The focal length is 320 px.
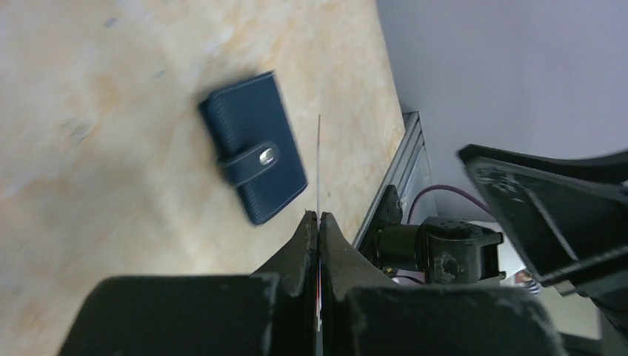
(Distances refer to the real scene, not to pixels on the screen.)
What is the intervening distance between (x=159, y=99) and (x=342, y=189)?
241 millimetres

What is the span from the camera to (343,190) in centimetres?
39.3

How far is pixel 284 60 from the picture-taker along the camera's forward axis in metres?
0.296

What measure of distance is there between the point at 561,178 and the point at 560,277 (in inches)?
2.34

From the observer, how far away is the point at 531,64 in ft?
1.603

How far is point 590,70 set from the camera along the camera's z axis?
46.0 cm

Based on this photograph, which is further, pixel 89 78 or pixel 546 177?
pixel 546 177

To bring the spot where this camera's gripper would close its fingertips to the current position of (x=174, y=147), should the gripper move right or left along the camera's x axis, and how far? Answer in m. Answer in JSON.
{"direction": "left", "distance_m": 0.092}

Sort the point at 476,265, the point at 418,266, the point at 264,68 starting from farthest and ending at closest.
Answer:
the point at 418,266
the point at 476,265
the point at 264,68

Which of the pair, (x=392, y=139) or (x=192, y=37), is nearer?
(x=192, y=37)

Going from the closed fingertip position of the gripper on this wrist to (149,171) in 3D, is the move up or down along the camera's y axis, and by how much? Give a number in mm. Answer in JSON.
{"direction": "up", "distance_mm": 23}

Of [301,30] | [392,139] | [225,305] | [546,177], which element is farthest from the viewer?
[392,139]

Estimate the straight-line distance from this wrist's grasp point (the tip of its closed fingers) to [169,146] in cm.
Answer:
11.3

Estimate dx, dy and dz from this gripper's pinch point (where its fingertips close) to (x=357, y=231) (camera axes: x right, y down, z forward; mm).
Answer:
(50, 51, 272)

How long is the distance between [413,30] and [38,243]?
1.829 feet

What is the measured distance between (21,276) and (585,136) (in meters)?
0.691

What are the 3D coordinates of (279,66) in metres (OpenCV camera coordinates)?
(-0.036, -0.101, 0.290)

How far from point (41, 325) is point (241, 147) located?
14.0cm

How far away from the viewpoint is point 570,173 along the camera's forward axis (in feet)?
0.663

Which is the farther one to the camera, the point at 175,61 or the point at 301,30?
the point at 301,30

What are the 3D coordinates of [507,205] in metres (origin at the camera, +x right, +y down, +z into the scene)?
(0.117, 0.017, 0.198)

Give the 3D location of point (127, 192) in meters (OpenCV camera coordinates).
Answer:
(-0.107, 0.008, 0.177)

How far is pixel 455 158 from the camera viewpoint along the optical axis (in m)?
0.657

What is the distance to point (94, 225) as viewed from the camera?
0.164 metres

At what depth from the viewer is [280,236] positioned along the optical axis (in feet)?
0.951

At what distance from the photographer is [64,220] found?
6.02 inches
